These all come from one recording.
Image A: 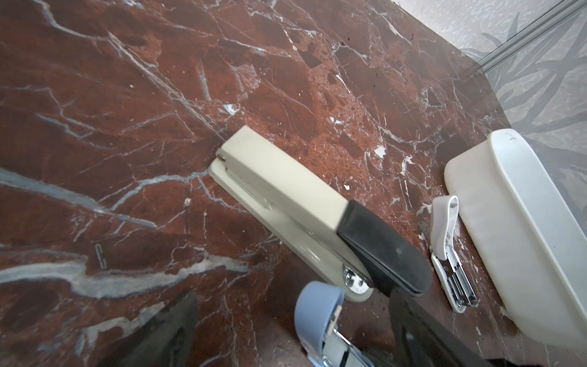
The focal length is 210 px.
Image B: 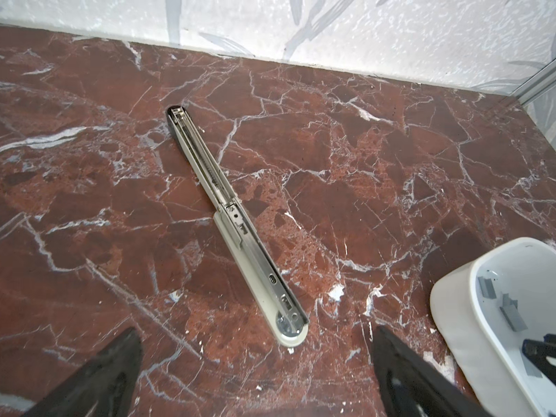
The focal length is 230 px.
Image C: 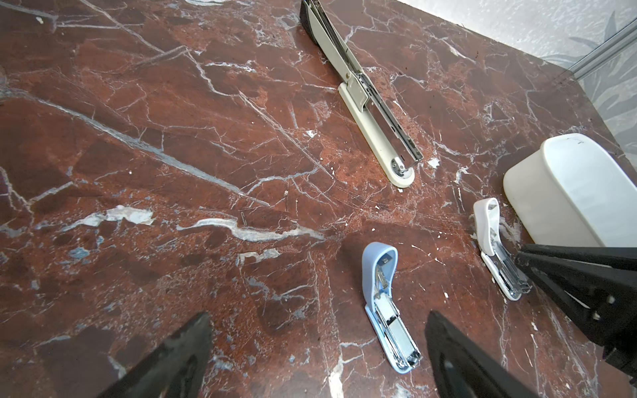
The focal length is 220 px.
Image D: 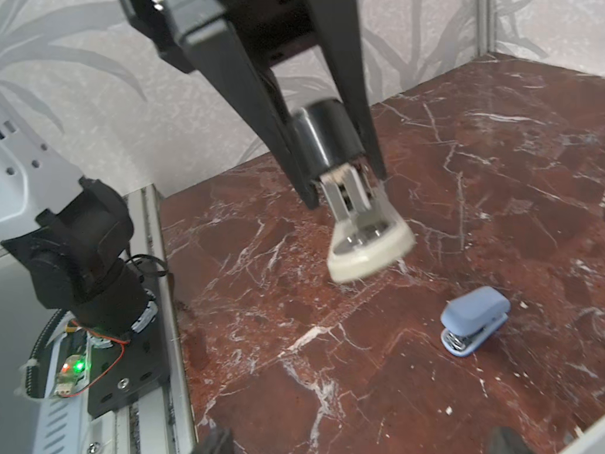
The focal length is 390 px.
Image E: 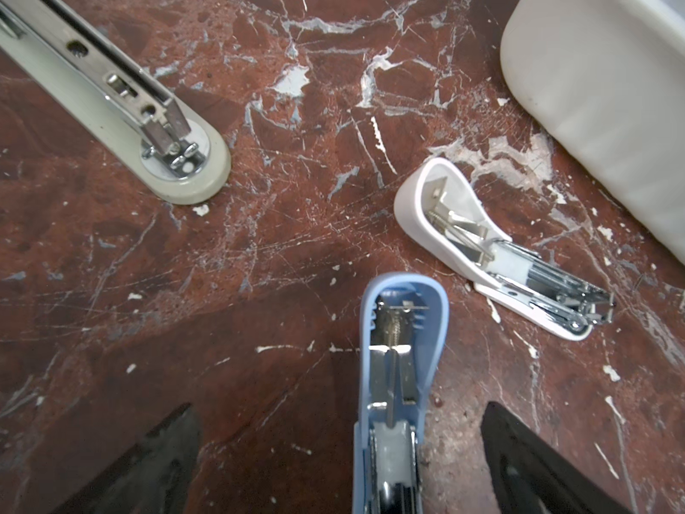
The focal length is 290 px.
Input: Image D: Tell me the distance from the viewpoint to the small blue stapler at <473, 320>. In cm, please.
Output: Approximately 29.4 cm.
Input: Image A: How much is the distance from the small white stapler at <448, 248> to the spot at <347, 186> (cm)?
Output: ~12.5 cm
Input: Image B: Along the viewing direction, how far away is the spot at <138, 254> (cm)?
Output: The depth is 22.7 cm.
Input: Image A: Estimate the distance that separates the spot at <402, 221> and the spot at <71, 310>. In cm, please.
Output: My estimate is 25.4 cm.
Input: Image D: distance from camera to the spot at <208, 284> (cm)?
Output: Estimated at 48.4 cm.
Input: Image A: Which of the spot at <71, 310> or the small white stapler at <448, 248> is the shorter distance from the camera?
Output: The nearer one is the spot at <71, 310>.
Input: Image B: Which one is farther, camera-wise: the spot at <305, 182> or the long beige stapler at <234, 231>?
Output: The spot at <305, 182> is the farther one.
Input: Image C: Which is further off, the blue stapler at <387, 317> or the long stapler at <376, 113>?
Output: The long stapler, by depth.
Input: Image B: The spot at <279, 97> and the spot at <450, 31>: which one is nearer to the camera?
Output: The spot at <279, 97>, by the look of it.
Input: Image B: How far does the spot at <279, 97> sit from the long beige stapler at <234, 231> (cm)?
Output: Approximately 24.2 cm.
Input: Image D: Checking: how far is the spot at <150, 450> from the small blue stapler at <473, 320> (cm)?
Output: About 27.8 cm apart.
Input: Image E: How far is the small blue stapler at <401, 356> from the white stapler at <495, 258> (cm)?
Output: Somewhere around 6.0 cm.
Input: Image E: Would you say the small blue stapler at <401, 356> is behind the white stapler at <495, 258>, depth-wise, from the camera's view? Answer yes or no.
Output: No
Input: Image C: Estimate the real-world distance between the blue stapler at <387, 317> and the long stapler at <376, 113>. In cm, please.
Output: roughly 20.7 cm
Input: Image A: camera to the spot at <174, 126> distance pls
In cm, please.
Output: Looks like 14.4 cm.
